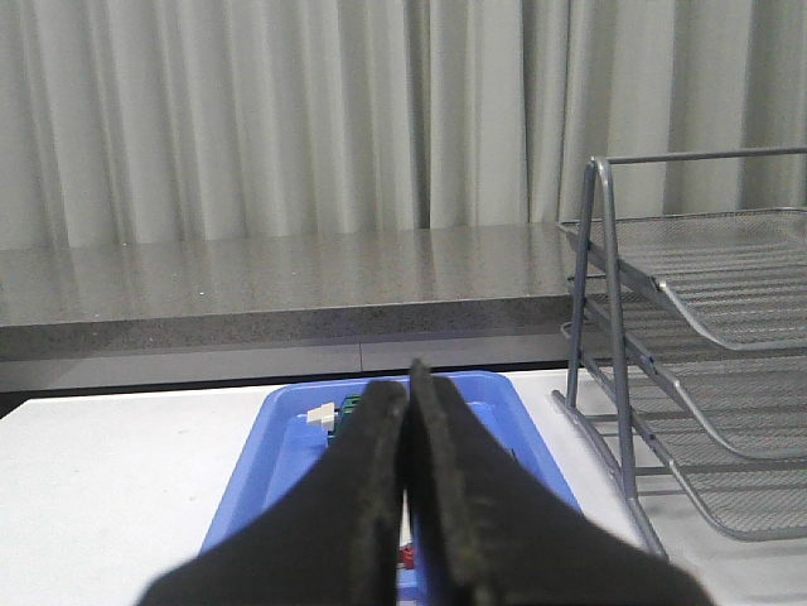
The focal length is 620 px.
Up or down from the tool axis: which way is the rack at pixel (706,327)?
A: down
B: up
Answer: A
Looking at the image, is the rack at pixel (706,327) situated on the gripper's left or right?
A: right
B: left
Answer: A
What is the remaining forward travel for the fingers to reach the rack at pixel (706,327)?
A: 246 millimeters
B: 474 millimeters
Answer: A
